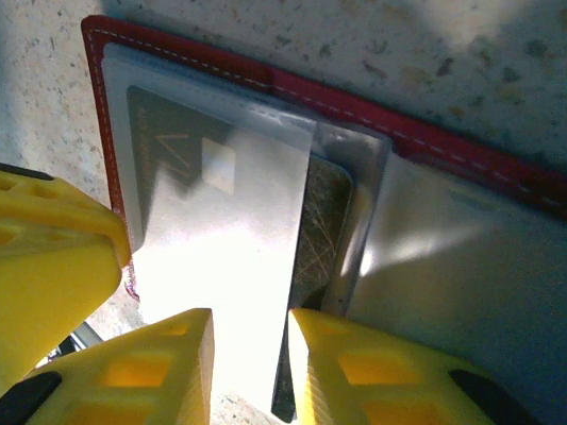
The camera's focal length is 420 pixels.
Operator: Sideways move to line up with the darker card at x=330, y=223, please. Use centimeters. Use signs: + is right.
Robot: 1.4
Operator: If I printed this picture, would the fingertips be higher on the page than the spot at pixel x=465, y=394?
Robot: yes
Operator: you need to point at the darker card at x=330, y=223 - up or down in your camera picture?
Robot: up
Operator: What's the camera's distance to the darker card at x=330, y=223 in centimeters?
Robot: 7.4
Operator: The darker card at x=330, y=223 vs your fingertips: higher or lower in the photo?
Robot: higher
